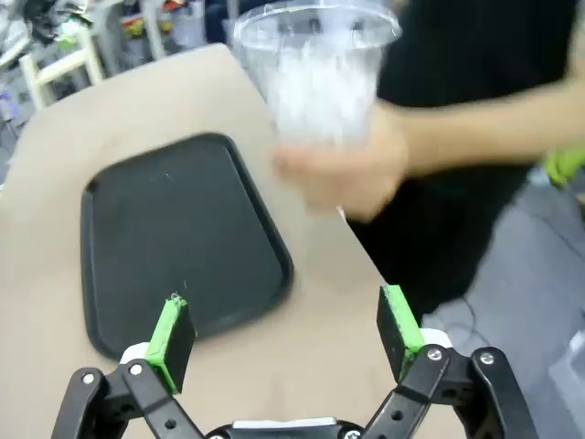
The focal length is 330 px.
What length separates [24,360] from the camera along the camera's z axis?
0.311 metres

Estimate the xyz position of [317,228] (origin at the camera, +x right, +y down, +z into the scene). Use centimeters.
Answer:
(2.8, 0.3, 44.5)

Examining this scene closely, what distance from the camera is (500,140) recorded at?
0.271 meters

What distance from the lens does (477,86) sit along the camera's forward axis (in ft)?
1.201

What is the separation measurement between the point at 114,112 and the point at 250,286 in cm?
53.8

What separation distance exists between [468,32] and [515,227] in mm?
1580

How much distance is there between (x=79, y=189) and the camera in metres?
0.502

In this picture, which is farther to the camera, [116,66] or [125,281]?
[116,66]

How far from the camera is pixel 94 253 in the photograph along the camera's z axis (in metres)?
0.423

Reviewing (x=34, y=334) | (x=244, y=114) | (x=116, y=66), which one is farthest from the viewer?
(x=116, y=66)

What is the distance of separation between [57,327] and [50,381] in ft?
0.257

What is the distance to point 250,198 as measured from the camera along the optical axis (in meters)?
0.483

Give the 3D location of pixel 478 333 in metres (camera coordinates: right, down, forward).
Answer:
(0.744, 0.439, 1.169)

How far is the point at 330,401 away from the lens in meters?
0.293

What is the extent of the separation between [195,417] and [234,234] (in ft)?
0.782

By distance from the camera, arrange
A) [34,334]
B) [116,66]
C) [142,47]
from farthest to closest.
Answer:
[142,47] → [116,66] → [34,334]

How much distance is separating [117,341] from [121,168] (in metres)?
0.313

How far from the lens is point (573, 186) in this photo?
68.46 inches

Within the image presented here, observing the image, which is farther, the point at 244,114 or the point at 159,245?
the point at 244,114

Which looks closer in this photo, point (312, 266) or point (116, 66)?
point (312, 266)

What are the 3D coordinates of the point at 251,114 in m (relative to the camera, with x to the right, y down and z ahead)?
(-0.086, -0.213, 0.609)

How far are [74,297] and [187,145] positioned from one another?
0.314 m

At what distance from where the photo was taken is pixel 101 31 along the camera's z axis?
1.550 meters
